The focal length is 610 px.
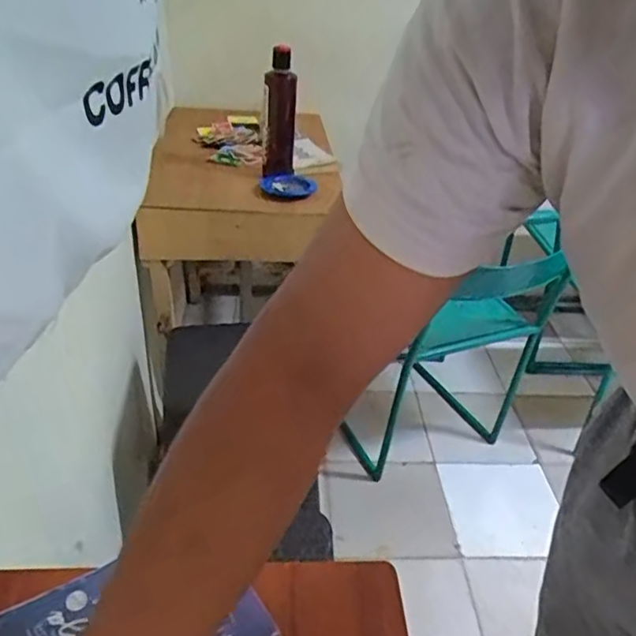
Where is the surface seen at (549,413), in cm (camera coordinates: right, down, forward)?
(67.5, 27.9, 178.5)

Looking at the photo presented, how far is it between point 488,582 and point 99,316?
1012 millimetres

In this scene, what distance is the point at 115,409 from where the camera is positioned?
55.26 inches

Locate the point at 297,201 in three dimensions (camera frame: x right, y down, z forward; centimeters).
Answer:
(-4.6, -25.7, 135.2)

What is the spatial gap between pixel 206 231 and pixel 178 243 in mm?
64

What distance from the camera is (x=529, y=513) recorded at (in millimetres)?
1566

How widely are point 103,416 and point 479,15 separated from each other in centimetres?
129.8

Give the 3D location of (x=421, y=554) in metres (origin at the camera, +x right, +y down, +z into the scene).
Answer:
(0.239, 0.545, 1.412)

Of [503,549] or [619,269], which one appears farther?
[503,549]

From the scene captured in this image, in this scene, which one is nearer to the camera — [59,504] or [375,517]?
[59,504]

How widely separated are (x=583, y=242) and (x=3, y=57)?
1.673 ft

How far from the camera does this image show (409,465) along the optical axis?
162.7 cm

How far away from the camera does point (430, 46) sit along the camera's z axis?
270 mm

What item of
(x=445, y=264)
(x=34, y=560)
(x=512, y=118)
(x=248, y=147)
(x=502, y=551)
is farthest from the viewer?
(x=248, y=147)

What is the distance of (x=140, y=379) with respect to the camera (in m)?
1.439

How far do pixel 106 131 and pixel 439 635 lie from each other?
1.145 metres

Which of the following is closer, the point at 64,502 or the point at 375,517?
the point at 64,502

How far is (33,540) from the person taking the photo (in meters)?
1.297

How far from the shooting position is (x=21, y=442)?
1.195 m

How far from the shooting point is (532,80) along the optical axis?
0.824 ft

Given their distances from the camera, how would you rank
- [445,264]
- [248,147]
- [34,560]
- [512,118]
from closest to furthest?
[512,118] < [445,264] < [34,560] < [248,147]

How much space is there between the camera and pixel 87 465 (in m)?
1.370

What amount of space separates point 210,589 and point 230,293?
1.997m
